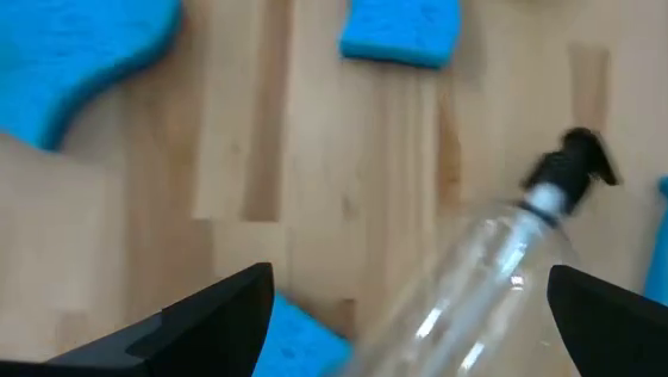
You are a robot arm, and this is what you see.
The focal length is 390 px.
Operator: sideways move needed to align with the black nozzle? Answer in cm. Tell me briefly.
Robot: Around 8.5 centimeters to the right.
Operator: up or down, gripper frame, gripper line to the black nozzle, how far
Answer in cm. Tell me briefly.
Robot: Should be 1.1 centimeters up.
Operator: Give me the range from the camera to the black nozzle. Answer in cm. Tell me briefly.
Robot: Close to 19.9 centimeters.
